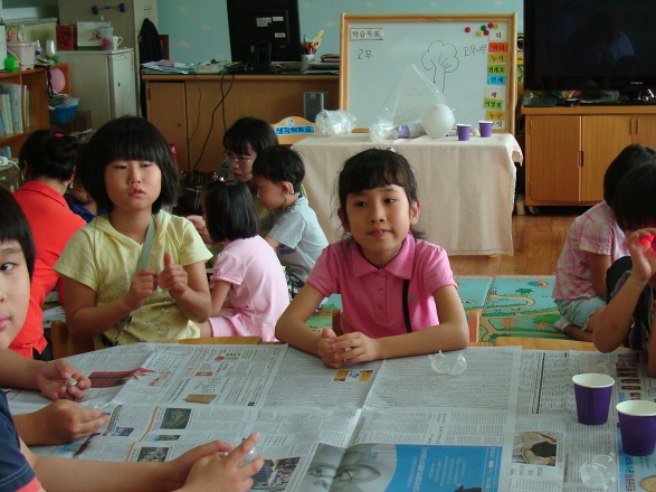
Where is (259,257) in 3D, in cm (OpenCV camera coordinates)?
(-19, 3, 276)

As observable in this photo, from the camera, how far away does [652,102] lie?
613 cm

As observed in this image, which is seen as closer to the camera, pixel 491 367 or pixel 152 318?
pixel 491 367

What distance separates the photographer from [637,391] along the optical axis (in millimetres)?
1625

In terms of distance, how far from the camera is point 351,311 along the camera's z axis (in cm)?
227

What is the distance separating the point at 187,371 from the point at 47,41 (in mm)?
6262

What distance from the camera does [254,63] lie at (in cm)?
697

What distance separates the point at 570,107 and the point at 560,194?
54 cm

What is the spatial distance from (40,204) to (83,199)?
1269mm

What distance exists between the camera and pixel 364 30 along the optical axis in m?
5.74

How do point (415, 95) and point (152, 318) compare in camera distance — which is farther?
point (415, 95)

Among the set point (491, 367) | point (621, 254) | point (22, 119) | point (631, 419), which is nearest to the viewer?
point (631, 419)

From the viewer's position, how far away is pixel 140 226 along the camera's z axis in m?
2.48

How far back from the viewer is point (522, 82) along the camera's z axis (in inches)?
262

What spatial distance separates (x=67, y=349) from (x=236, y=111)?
4.81 m

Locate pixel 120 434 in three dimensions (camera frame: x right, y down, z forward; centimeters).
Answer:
(-33, 30, 159)

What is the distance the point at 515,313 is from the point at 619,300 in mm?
2450

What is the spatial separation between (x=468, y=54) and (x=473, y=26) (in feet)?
0.52

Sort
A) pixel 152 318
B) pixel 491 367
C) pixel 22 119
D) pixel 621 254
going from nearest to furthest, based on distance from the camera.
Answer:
pixel 491 367 → pixel 152 318 → pixel 621 254 → pixel 22 119

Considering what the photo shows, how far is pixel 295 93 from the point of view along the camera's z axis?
698 cm

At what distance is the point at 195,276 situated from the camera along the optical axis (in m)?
2.49

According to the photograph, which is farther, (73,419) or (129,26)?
(129,26)

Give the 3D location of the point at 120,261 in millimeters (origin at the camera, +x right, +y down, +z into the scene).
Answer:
(-500, 38, 2441)
